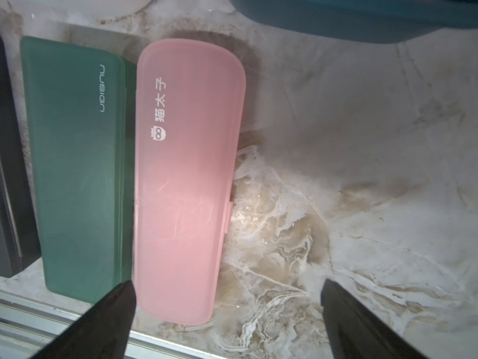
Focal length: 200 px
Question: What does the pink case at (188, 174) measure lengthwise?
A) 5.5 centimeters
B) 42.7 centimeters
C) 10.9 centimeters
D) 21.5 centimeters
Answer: D

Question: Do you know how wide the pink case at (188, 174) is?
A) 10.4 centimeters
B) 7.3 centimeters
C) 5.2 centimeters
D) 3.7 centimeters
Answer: B

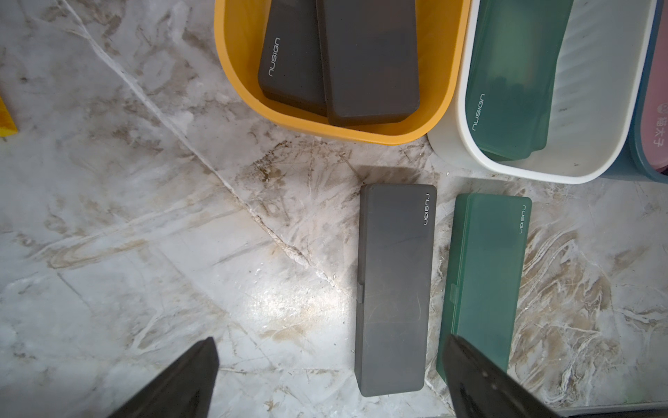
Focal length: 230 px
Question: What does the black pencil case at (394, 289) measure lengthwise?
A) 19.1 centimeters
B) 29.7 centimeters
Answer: A

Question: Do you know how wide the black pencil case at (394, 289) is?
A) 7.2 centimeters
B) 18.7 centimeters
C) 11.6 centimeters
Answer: A

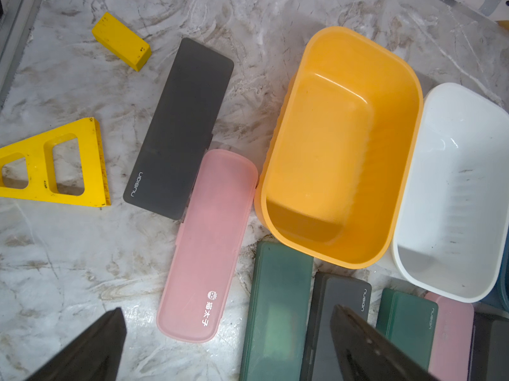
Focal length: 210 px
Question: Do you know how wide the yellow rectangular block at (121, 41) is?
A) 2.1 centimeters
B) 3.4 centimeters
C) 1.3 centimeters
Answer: B

